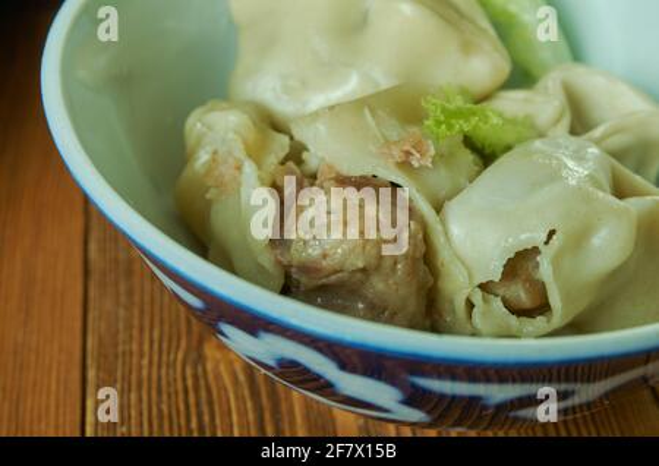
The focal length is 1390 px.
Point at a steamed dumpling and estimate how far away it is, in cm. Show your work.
Location: (372, 157)
Opposite edges: (341, 106), (464, 276)
Span in pixels = sqrt((464 - 341)**2 + (276 - 106)**2) = 210 px
Actual span ~ 5.1 cm
Depth = focal length * actual span / span in pixels = 1390 * 5.1 / 210 = 33.8 cm
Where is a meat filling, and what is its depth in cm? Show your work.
Location: (522, 285)
Opposite edges: (520, 251), (523, 315)
Span in pixels = sqrt((523 - 520)**2 + (315 - 251)**2) = 64 px
Actual span ~ 1.5 cm
Depth = focal length * actual span / span in pixels = 1390 * 1.5 / 64 = 32.6 cm
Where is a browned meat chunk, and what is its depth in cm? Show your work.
Location: (359, 268)
Opposite edges: (274, 241), (425, 302)
Span in pixels = sqrt((425 - 274)**2 + (302 - 241)**2) = 163 px
Actual span ~ 3.8 cm
Depth = focal length * actual span / span in pixels = 1390 * 3.8 / 163 = 32.4 cm
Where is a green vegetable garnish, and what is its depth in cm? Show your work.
Location: (475, 123)
Opposite edges: (423, 107), (535, 138)
Span in pixels = sqrt((535 - 423)**2 + (138 - 107)**2) = 116 px
Actual span ~ 2.9 cm
Depth = focal length * actual span / span in pixels = 1390 * 2.9 / 116 = 34.8 cm
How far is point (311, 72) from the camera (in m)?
0.373
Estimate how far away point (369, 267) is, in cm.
31.9
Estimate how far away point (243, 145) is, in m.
0.349
